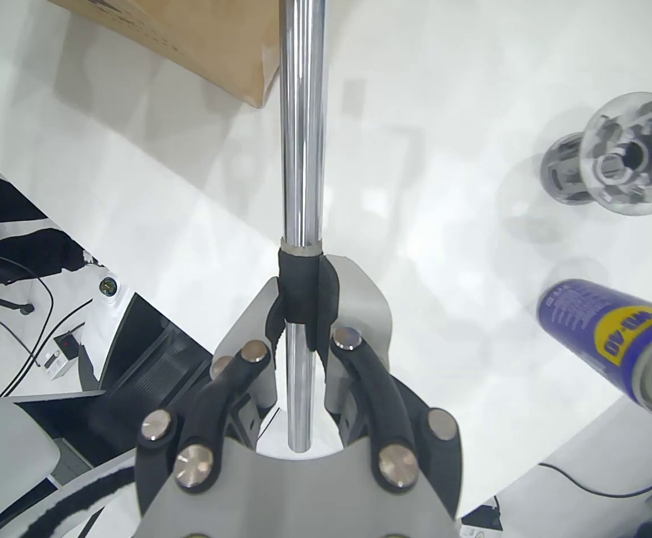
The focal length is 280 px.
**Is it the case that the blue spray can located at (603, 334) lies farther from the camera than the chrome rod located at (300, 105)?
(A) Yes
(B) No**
A

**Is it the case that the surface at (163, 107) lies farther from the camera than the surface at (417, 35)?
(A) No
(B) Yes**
B

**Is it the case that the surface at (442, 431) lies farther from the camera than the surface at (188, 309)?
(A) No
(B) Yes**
A

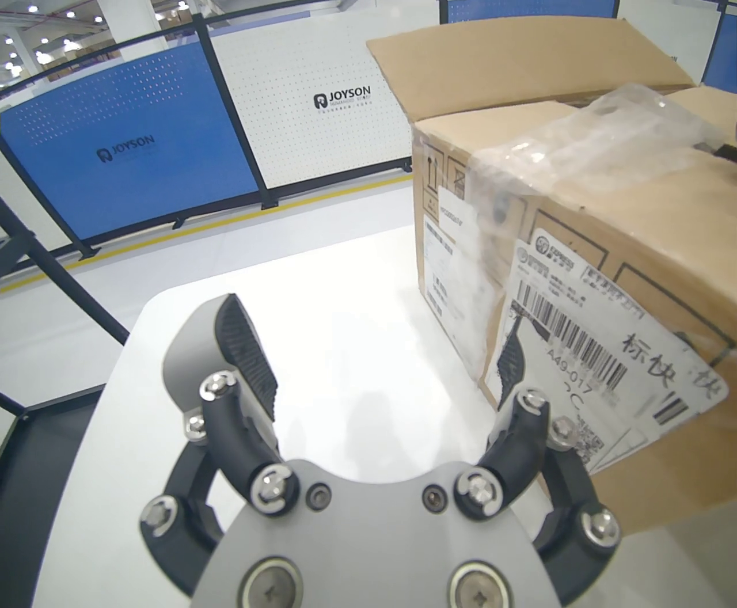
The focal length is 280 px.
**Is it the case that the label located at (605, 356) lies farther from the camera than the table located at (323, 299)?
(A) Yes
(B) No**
B

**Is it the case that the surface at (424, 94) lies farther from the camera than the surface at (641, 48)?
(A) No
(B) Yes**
A

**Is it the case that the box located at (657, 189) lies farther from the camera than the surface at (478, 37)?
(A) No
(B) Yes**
A

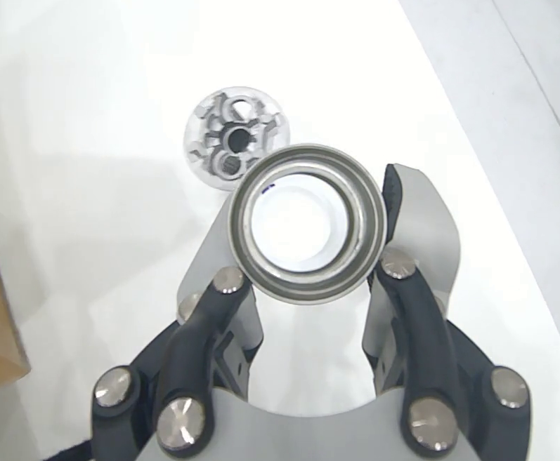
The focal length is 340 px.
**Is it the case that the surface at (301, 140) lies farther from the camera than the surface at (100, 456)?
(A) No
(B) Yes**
B

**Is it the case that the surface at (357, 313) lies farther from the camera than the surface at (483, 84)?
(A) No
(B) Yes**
A

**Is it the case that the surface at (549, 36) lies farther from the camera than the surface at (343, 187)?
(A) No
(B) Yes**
B

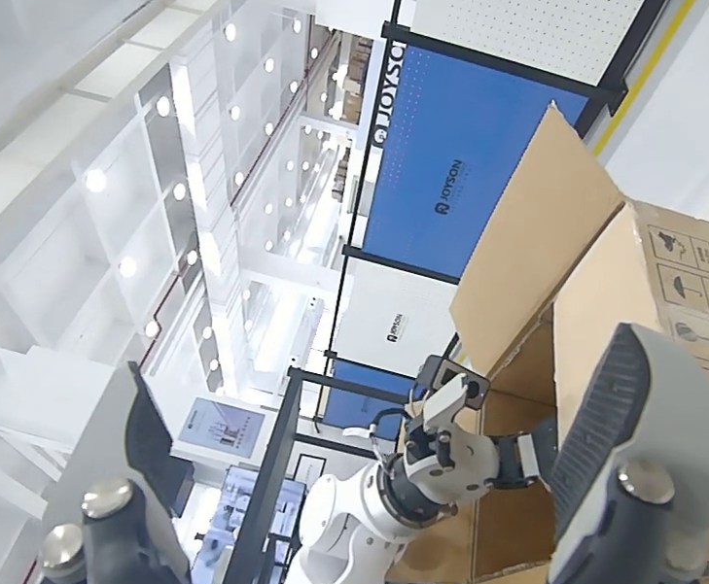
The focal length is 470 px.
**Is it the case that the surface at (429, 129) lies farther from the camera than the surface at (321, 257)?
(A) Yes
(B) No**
B

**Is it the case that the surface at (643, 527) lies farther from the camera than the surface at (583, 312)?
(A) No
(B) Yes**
A

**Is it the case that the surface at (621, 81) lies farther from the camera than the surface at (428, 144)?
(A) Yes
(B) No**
B

